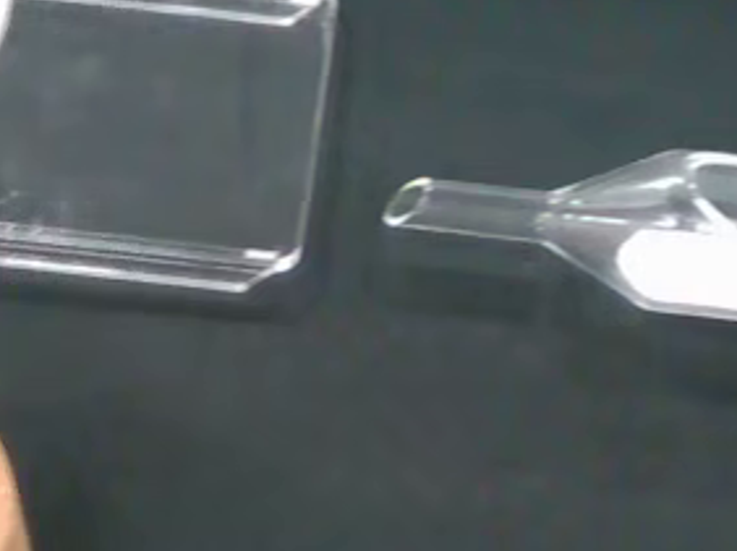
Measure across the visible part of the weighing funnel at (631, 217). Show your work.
Actual span: about 3.2 cm
Edges: (621, 295), (639, 160)
Apparent span = sqrt((639 - 621)^2 + (295 - 160)^2) = 136 px
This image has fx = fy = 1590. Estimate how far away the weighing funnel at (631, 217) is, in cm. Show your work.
Distance from the camera = focal length * actual span / apparent span = 1590 * 3.2 / 136 = 37.4 cm
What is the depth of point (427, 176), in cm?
38.8
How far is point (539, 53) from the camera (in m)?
0.41
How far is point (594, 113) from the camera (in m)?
0.40
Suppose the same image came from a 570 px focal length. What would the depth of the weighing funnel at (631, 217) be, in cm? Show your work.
Distance from the camera = focal length * actual span / apparent span = 570 * 3.2 / 136 = 13.4 cm
